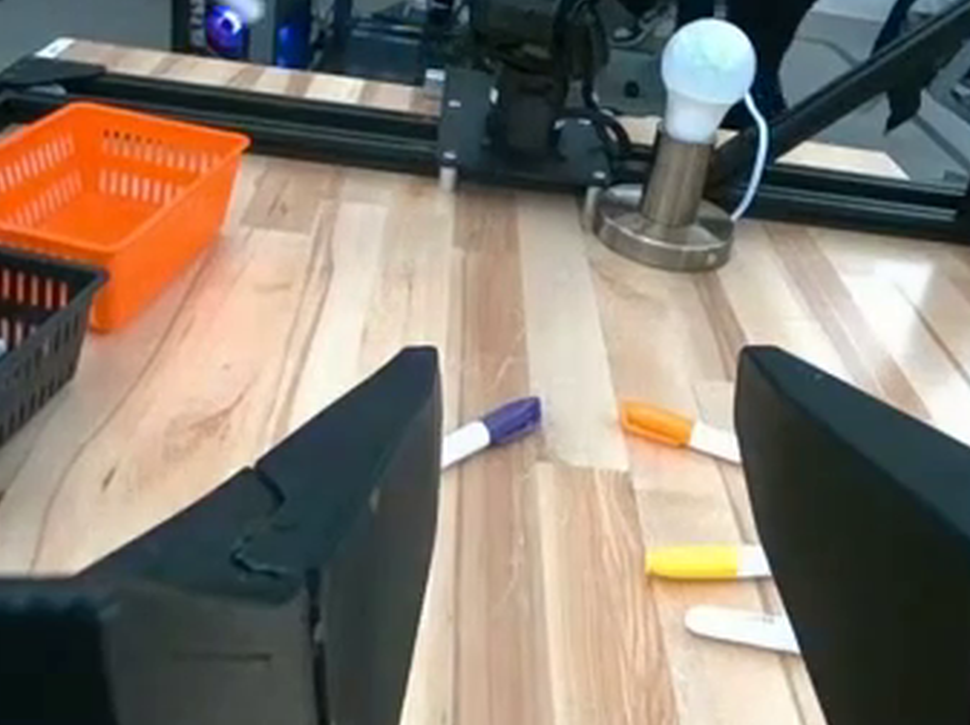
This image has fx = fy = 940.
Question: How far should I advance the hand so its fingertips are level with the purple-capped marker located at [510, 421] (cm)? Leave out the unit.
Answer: 27.8

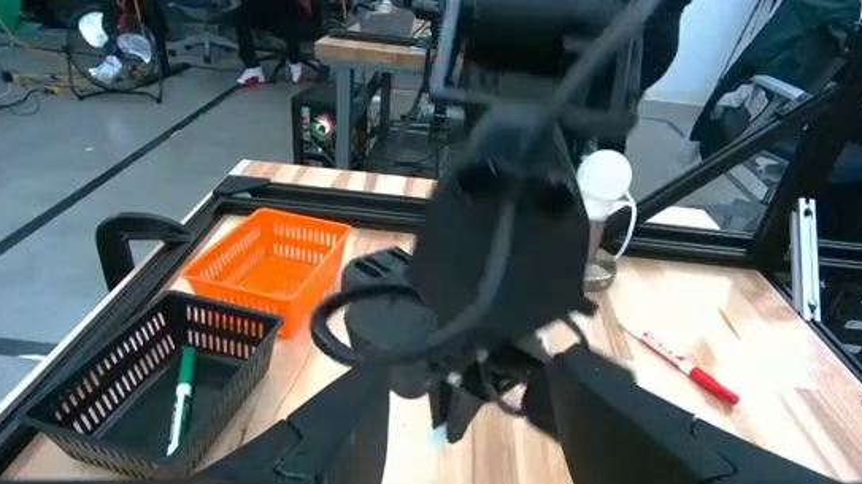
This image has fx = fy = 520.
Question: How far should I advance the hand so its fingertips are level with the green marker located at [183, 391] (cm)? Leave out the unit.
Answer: 26.3

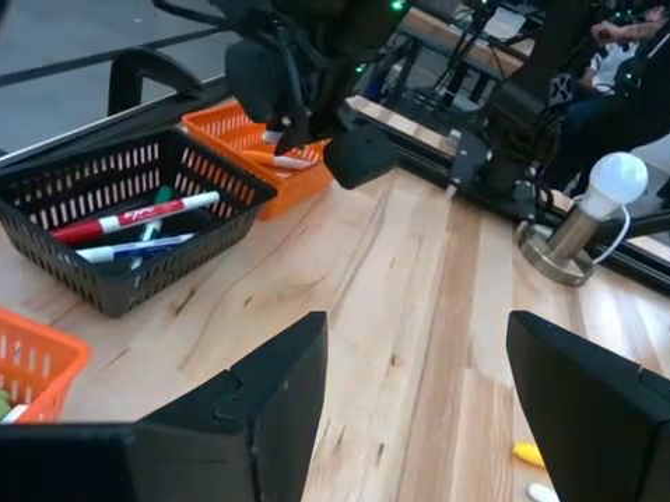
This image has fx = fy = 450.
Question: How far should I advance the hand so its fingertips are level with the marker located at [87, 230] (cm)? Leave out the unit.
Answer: 20.3

